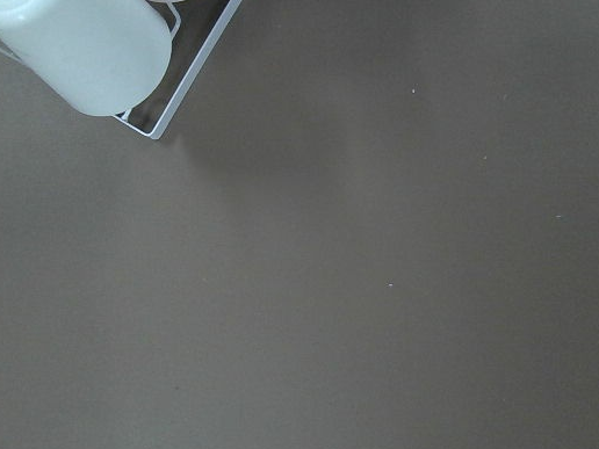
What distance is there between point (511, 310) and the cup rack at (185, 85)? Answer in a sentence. That's roughly 0.27 m.
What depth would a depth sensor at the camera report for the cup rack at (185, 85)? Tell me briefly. Estimated at 0.39 m.
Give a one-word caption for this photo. Cup
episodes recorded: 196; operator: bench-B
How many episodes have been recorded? 196 episodes
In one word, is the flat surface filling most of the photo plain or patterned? Plain
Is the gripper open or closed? Can't tell, no gripper in view
